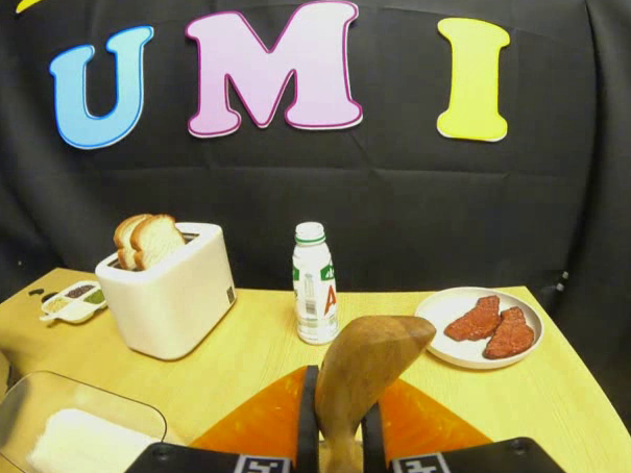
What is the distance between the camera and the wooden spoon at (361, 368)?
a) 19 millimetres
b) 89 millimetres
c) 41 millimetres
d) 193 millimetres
b
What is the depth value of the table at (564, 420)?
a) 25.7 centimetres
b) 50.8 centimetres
a
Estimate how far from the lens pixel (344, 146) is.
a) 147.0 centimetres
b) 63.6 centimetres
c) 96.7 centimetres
b
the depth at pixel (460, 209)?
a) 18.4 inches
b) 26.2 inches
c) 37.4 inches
b
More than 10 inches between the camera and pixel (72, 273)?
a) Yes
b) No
a
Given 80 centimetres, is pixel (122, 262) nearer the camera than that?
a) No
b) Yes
b
